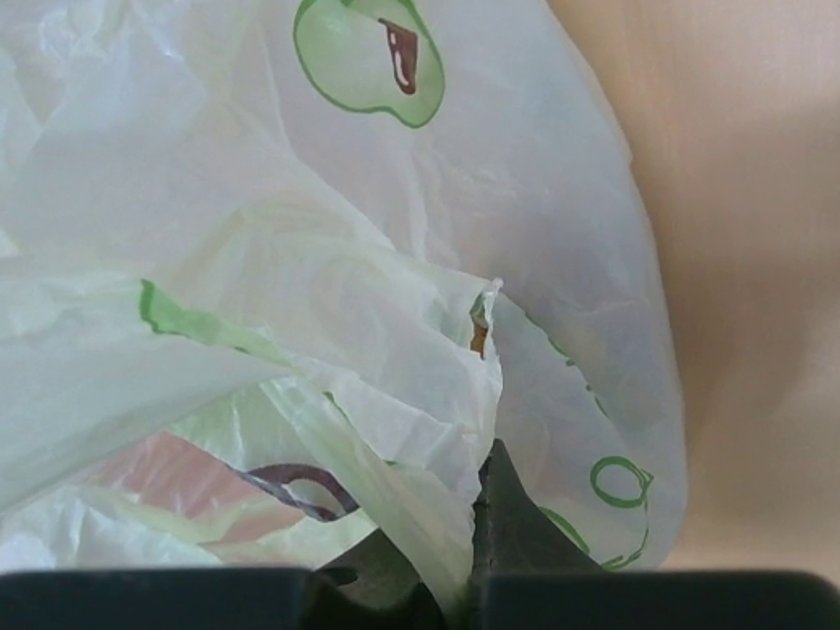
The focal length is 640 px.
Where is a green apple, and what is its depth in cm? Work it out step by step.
Location: (367, 54)
Edges: (294, 28), (441, 67)
Span in pixels = √((441 − 294)² + (67 − 28)²) = 152 px
Real span ≈ 4.9 cm
Depth = focal length × real span / span in pixels = 640 × 4.9 / 152 = 20.6 cm
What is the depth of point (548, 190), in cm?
21.6
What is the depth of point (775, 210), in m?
0.207
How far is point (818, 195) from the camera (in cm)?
19.8
